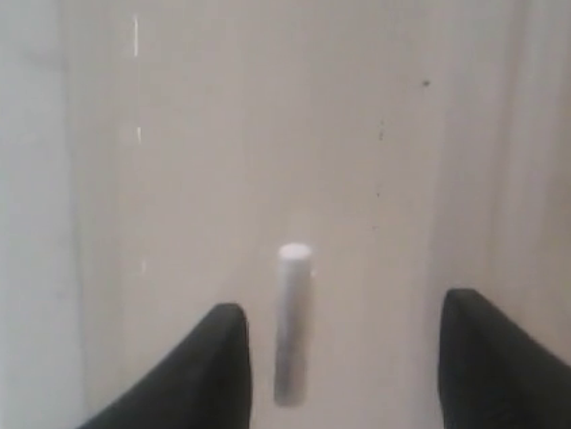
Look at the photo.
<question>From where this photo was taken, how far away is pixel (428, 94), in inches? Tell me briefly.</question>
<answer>Close to 4.5 inches.</answer>
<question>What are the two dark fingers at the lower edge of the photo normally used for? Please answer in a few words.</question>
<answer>Grasping objects</answer>
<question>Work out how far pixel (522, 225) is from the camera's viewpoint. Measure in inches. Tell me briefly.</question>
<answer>4.6 inches.</answer>
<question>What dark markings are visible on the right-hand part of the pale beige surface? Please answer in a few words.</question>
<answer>Small dark specks</answer>
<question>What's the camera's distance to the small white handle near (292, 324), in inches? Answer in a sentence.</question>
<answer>The small white handle near (292, 324) sits about 4.8 inches away.</answer>
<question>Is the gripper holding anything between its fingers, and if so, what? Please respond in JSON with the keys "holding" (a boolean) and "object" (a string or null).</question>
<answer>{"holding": false, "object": null}</answer>
